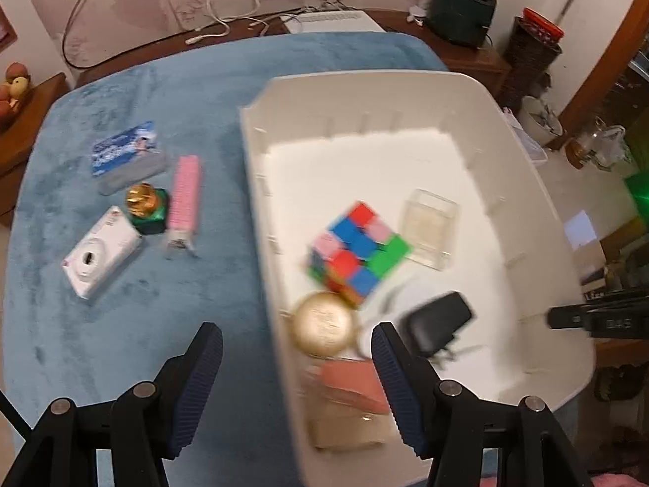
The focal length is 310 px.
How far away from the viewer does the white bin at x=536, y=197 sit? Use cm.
Around 20.4 centimetres.
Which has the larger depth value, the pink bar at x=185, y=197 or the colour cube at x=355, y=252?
The pink bar.
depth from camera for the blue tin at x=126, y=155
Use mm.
Around 276 millimetres.
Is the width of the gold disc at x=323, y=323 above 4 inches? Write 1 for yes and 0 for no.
0
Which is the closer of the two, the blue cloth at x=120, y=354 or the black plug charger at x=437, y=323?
The black plug charger.
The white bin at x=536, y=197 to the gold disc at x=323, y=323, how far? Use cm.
Around 22.0 centimetres.
